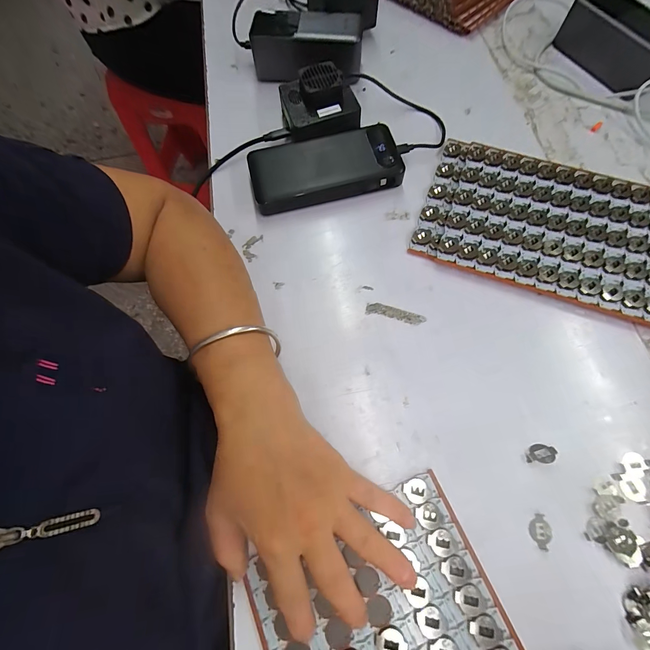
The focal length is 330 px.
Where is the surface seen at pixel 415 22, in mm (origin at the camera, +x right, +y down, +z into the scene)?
(130, -435, 473)

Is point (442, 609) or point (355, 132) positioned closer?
point (442, 609)

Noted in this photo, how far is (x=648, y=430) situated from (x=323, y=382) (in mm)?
265

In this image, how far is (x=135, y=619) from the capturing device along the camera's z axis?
18.3cm

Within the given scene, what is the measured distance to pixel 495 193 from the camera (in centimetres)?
34.3

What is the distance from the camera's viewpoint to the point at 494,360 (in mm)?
286

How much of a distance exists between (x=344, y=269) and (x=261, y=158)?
14.9cm

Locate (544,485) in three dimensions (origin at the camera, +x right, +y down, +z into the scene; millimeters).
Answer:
(168, 123, 251)

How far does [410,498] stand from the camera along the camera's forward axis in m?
0.247

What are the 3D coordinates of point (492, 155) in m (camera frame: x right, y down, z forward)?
(0.184, -0.186, 0.362)

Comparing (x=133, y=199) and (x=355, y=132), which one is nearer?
(x=133, y=199)

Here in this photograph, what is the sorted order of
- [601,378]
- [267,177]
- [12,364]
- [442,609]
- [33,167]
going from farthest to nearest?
[267,177] > [601,378] > [442,609] > [33,167] > [12,364]

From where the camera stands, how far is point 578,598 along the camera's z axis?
22.7 centimetres

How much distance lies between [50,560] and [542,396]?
13.55 inches

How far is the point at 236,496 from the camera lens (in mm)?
204

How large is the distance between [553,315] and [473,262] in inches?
3.27

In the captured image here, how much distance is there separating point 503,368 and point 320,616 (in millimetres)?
233

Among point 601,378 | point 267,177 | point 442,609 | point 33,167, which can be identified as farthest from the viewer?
point 267,177

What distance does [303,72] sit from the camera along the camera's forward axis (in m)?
0.371

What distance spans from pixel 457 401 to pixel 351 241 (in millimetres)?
181

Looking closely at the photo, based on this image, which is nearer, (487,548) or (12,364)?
(12,364)

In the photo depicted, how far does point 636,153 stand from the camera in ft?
1.224

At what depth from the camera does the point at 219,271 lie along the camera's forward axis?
26.2cm
